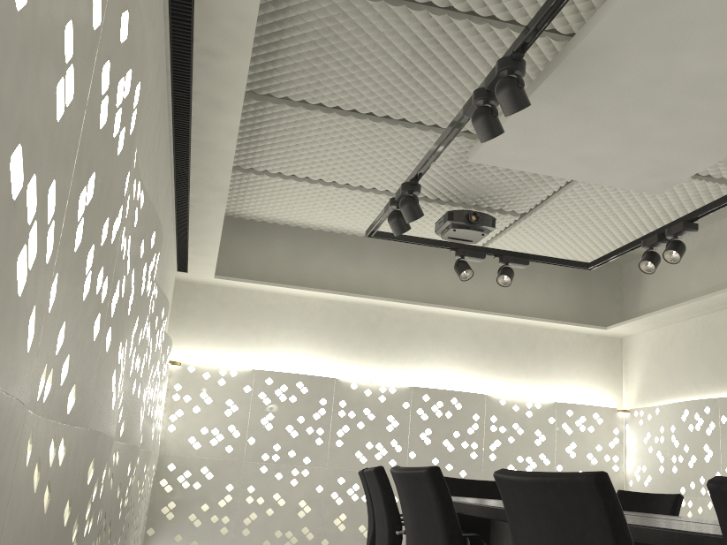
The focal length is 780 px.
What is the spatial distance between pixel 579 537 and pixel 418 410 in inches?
181

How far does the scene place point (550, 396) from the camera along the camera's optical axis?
633cm

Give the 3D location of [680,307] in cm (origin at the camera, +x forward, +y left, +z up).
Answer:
(539, -221, -25)

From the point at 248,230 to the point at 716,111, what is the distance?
3888mm

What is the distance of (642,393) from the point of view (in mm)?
6184

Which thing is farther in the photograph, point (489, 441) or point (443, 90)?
point (489, 441)

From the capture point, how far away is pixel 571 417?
243 inches

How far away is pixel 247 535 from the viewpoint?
545cm

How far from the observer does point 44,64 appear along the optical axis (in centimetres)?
77

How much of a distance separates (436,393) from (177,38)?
3987 millimetres

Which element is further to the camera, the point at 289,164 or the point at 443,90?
the point at 289,164

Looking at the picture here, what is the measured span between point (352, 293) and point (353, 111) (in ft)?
6.17

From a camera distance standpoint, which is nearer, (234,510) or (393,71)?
(393,71)

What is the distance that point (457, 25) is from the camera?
3138mm

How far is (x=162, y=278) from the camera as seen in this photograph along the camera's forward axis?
423 centimetres

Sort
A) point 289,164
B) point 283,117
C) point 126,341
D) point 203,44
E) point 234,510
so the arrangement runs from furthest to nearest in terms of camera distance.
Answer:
point 234,510 > point 289,164 > point 283,117 > point 203,44 > point 126,341

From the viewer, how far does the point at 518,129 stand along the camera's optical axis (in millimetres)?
3231

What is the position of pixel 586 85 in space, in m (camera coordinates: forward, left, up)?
(2.83, -0.82, 0.68)

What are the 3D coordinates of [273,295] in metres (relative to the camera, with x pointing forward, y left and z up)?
(6.03, 0.69, -0.18)

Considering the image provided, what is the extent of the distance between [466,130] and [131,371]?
8.69 feet

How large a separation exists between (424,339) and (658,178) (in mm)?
2923

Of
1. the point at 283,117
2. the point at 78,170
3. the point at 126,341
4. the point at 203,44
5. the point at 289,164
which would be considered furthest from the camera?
the point at 289,164

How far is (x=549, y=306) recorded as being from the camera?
6.51 metres
